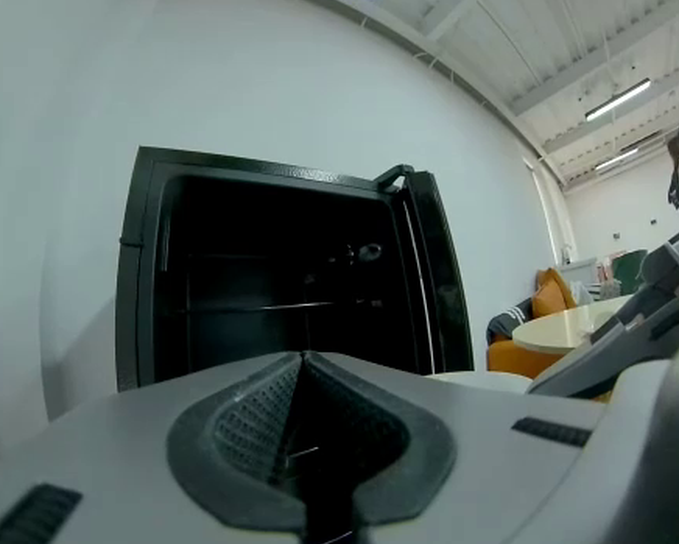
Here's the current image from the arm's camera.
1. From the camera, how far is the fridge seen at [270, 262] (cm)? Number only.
56.8
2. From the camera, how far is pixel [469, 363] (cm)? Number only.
31.0
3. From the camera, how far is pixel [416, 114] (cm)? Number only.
105.7
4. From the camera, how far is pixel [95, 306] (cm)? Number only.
37.3
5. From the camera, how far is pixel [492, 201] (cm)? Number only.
133.4
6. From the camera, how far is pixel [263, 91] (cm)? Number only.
63.3
